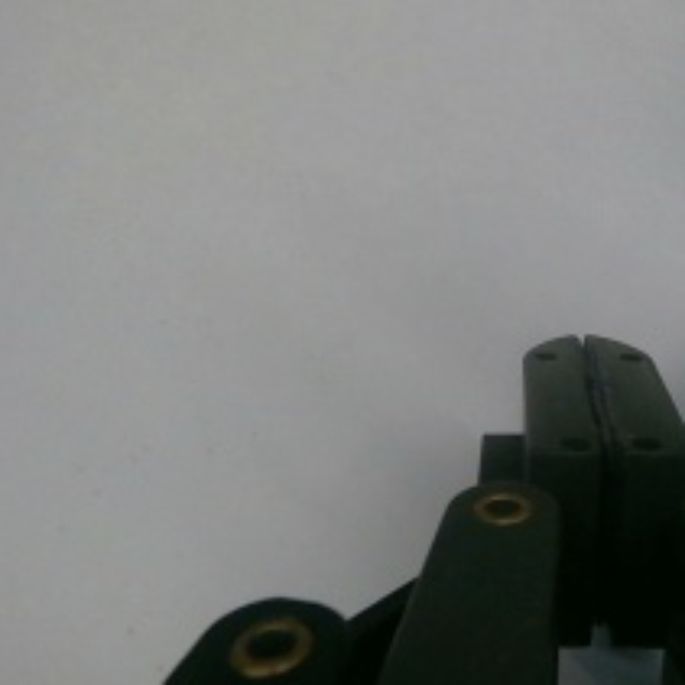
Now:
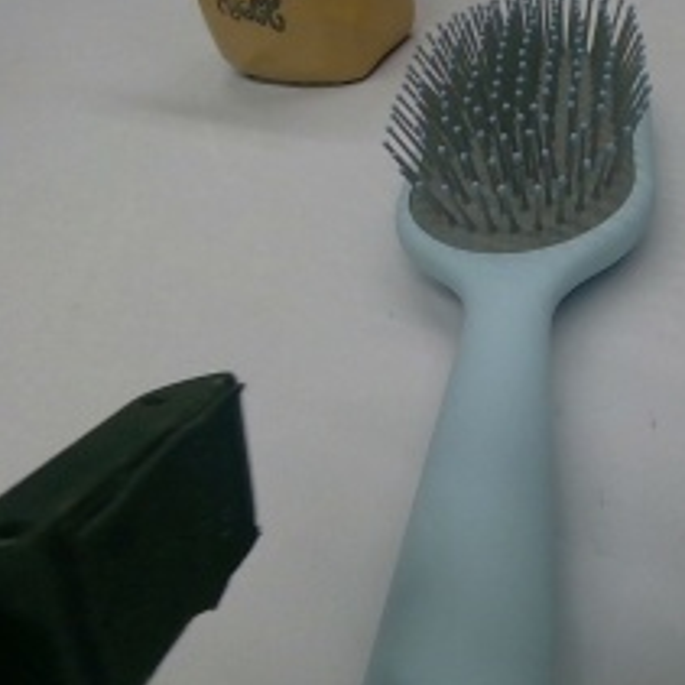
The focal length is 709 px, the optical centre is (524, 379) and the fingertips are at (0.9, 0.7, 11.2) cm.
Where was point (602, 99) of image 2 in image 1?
out of view
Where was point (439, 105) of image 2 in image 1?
out of view
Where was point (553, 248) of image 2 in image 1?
out of view
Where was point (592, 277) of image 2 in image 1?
out of view
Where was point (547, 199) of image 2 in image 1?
out of view
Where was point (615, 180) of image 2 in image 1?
out of view
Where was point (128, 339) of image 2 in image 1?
[401, 133]
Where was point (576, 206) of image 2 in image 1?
out of view
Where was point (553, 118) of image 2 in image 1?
out of view
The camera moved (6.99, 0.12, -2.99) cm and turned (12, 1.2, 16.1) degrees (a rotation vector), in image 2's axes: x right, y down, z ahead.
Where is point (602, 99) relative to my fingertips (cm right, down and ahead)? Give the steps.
Same point in image 1: out of view, so can't triangulate
Estimated depth ≈ 18.1 cm
Right of the camera = (x − centre x) × depth / focal length = (602 − 524) × 18.1 / 709 = 2.0 cm
Down from the camera = (y − centre y) × depth / focal length = (99 − 379) × 18.1 / 709 = -7.1 cm
From the fingertips = (right, down, depth) − fingertips = (2.0, -7.1, 18.1) − (0.9, 0.7, 11.2) = (1.1, -7.8, 6.9) cm
Would closing now pinch that exact spot? no
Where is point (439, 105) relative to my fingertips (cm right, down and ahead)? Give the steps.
Same point in image 1: out of view, so can't triangulate
Estimated depth ≈ 18.8 cm
Right of the camera = (x − centre x) × depth / focal length = (439 − 524) × 18.8 / 709 = -2.3 cm
Down from the camera = (y − centre y) × depth / focal length = (105 − 379) × 18.8 / 709 = -7.3 cm
From the fingertips = (right, down, depth) − fingertips = (-2.3, -7.3, 18.8) − (0.9, 0.7, 11.2) = (-3.2, -8.0, 7.6) cm
Would closing now pinch that exact spot? no
